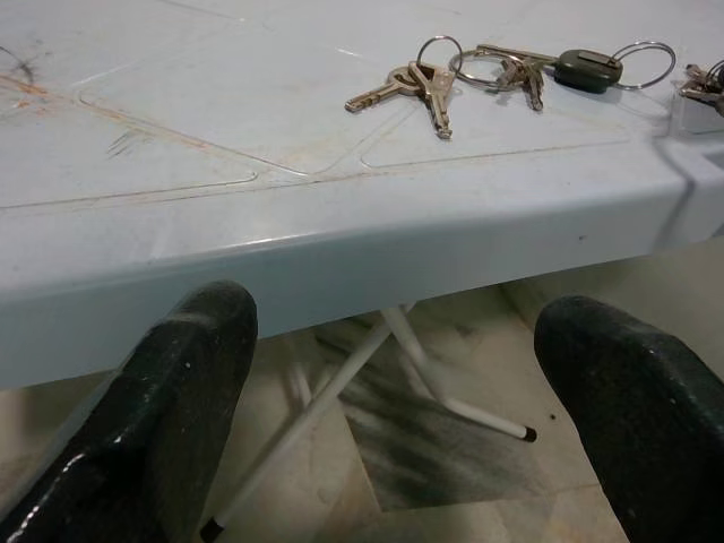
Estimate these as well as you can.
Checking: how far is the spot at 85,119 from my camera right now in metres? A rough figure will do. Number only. 0.17
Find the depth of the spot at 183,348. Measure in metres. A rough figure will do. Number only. 0.07
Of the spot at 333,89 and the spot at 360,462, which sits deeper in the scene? spot at 360,462
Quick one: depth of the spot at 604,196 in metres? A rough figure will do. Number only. 0.18
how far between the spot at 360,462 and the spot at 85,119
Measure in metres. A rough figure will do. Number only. 0.77
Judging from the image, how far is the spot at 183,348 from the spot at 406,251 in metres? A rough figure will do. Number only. 0.10
